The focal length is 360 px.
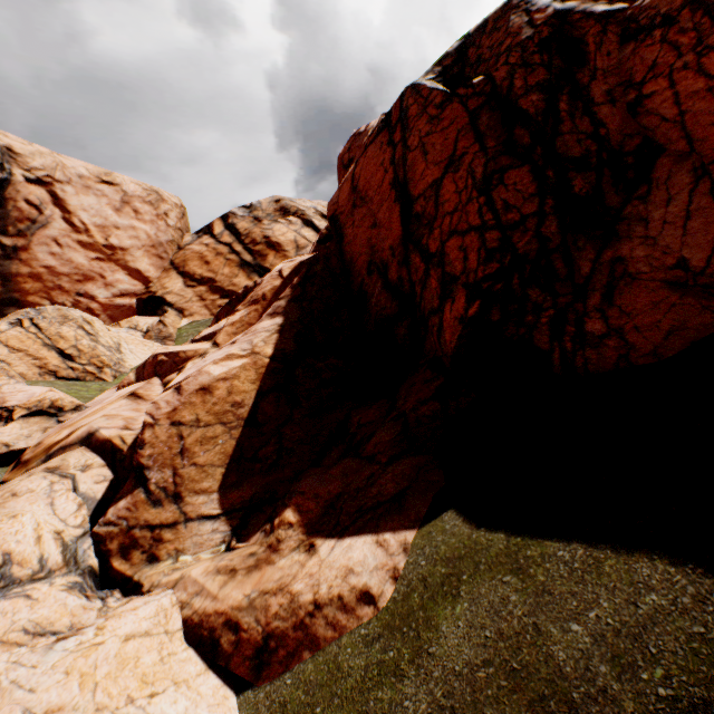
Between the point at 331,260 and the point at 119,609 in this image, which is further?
the point at 331,260

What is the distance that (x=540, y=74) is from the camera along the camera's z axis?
1030 centimetres

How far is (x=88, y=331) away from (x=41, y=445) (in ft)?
40.3

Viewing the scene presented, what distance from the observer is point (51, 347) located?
2175cm

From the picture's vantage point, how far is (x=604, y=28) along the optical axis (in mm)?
10094

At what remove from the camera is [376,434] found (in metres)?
10.0

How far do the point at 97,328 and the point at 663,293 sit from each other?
30.8 metres

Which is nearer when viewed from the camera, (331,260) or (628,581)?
(628,581)

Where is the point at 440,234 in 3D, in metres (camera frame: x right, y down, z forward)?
(2.66, -3.91, 11.44)

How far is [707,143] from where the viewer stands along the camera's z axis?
8.63m

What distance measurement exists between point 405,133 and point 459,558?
13.8m

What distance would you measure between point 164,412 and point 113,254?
30.4 metres

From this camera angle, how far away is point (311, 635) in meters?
6.89

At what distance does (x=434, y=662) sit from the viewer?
559cm

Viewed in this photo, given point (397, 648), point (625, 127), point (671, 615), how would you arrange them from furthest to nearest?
point (625, 127) → point (397, 648) → point (671, 615)

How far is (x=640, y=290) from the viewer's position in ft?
28.4

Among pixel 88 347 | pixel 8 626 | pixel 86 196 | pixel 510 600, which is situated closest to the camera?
pixel 510 600

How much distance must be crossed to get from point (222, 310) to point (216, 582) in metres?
16.9

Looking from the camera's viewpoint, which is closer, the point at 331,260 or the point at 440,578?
the point at 440,578

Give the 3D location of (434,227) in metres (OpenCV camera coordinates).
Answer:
(2.53, -4.25, 11.66)

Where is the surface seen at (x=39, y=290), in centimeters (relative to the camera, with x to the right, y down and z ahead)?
(-2684, -561, 3019)

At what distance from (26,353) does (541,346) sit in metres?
26.8

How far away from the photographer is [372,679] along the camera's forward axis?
19.2 feet
